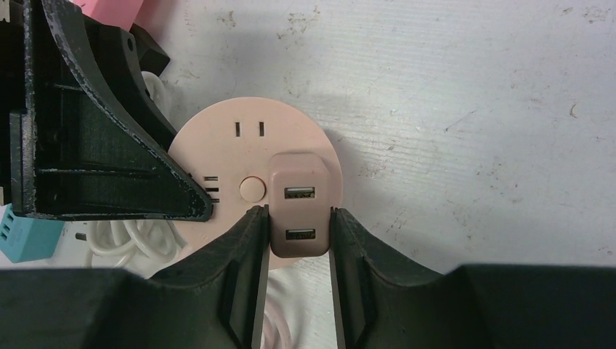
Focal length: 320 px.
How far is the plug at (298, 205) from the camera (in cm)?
13.9
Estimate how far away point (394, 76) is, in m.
0.215
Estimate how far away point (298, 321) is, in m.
0.230
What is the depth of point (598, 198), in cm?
16.9
